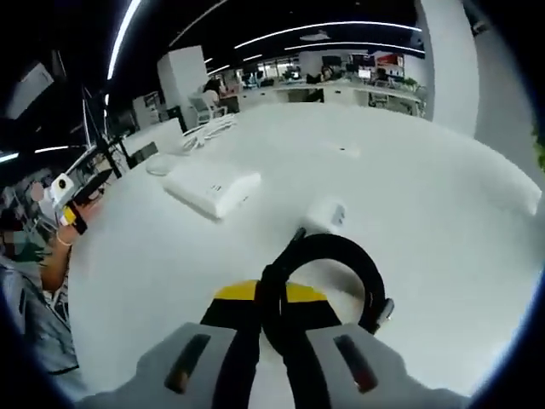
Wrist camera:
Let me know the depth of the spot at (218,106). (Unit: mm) 2790 mm
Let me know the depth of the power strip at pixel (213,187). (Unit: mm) 247 mm
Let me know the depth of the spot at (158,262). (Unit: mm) 196 mm
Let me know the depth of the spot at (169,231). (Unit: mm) 244 mm
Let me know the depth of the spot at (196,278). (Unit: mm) 175 mm
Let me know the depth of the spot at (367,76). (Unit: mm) 3227 mm
